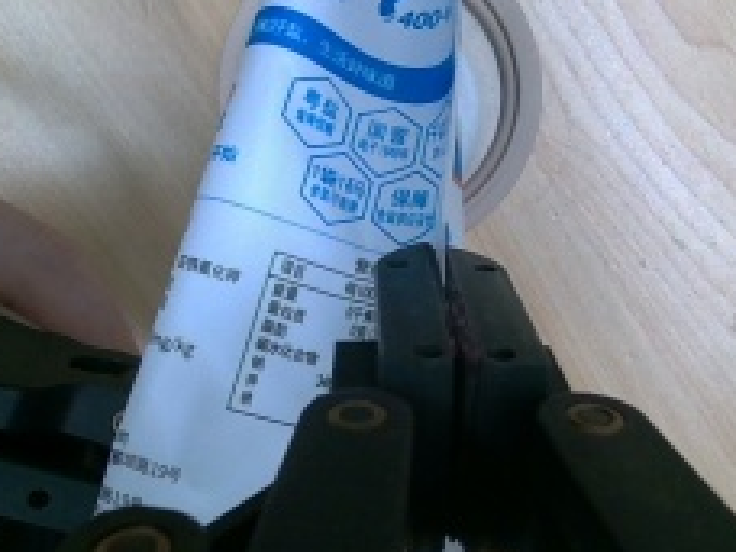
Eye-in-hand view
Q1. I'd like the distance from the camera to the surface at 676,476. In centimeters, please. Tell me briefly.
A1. That's 6.5 cm.

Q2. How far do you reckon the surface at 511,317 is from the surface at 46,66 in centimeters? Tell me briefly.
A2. Roughly 22.2 cm.

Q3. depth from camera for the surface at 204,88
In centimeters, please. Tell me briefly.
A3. Looks like 25.5 cm.

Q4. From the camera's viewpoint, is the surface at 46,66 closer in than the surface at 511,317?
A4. nope

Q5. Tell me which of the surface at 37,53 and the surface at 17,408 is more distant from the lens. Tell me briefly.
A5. I'd go with the surface at 37,53.

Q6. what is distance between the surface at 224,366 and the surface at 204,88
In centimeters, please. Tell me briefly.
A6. The distance is about 17.2 cm.

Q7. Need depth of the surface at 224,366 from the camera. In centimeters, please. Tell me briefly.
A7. Close to 10.8 cm.

